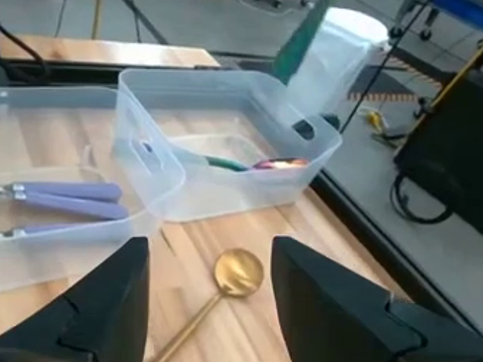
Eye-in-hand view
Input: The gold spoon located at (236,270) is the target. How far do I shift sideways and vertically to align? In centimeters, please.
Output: right by 3.9 and down by 14.8
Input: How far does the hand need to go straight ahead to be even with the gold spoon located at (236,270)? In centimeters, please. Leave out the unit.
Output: 22.5
